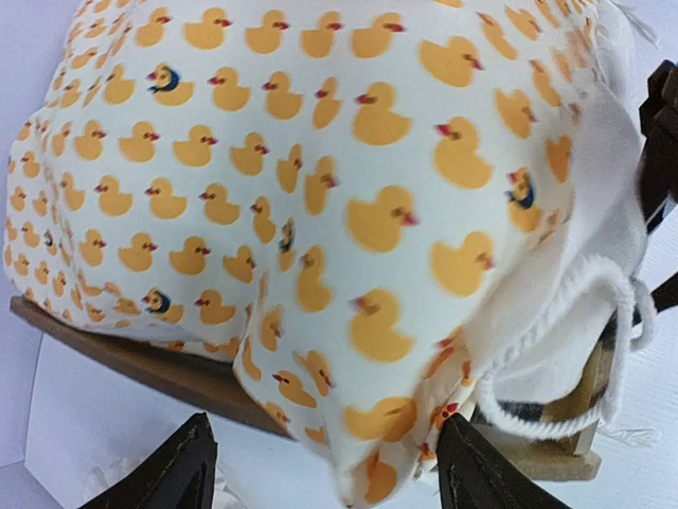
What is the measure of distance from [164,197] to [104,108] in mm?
47

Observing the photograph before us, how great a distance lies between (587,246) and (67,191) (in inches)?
7.88

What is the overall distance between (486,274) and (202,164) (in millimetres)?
99

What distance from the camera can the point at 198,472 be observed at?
7.9 cm

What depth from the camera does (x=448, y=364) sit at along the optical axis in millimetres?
96

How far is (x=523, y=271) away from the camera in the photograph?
9.2 centimetres

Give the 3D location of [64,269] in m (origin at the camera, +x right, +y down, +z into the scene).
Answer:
(-0.140, 0.011, 0.156)

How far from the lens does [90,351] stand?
0.169 meters

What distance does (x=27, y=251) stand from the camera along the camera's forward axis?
168 millimetres

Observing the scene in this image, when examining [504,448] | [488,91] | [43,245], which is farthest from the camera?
[43,245]

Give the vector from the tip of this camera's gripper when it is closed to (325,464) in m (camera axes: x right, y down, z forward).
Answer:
(-0.002, 0.113, 0.150)

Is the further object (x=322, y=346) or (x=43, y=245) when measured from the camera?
(x=43, y=245)

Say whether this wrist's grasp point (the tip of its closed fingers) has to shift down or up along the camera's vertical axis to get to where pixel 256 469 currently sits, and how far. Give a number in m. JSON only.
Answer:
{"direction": "down", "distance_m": 0.125}

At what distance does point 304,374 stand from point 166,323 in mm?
75

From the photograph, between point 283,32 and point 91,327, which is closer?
point 283,32

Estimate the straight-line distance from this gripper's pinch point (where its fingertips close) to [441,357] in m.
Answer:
0.039

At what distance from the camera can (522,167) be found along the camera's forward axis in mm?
89

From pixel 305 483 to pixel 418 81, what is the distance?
0.916ft

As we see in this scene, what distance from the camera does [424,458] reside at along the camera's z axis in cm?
9.3

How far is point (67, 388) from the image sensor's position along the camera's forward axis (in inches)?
11.67

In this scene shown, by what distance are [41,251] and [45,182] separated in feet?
0.142

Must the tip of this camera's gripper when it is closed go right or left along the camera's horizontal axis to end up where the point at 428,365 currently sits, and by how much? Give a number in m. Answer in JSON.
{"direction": "right", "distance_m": 0.027}

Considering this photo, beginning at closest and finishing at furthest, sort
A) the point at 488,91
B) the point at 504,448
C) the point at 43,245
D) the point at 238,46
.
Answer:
the point at 488,91 → the point at 238,46 → the point at 504,448 → the point at 43,245

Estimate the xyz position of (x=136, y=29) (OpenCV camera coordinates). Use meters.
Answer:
(-0.074, -0.085, 0.108)

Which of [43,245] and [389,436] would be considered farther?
[43,245]

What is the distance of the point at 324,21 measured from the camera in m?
0.095

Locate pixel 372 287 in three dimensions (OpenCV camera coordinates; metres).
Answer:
(0.011, 0.010, 0.091)
